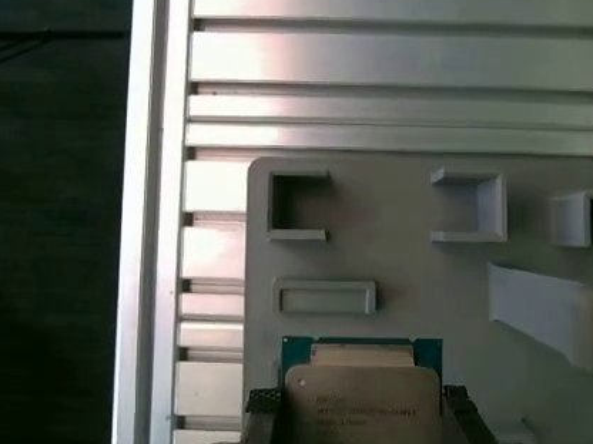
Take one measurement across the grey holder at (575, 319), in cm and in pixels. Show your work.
Real size ≈ 2.7 cm
Opposite edges: (569, 361), (582, 283)
Apparent size = √((582 - 569)² + (361 - 283)²) = 79 px
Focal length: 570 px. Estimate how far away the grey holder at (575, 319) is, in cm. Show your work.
Depth = focal length × real size / apparent size = 570 × 2.7 / 79 = 19.5 cm
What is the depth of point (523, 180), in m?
0.332
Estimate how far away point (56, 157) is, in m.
1.198
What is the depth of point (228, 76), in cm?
34.5
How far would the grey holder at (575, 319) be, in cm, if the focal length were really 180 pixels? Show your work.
Depth = focal length × real size / apparent size = 180 × 2.7 / 79 = 6.2 cm
